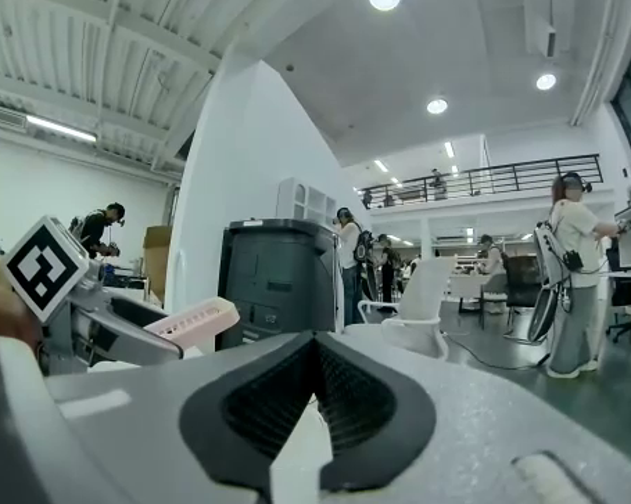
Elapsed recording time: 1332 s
Q: Please tell me the depth of the spot at pixel <265, 244> as seen from the camera. (Unit: metres)
A: 1.03 m
Q: depth check: the spot at pixel <193, 323> vs the spot at pixel <221, 153>, which is farther
A: The spot at pixel <221, 153>
Q: From the camera's point of view, is the spot at pixel <208, 65> more than 0.9 m away?
A: Yes
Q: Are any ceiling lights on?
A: Yes, several are on.
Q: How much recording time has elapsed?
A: The elapsed recording time is 1332 seconds.
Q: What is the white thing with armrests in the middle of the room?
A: An office chair
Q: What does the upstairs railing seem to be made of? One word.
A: Metal
Q: Depth to the spot at pixel <147, 193>, please. (Unit: metres)
A: 3.22 m
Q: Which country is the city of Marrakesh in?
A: Marrakesh is in Morocco.
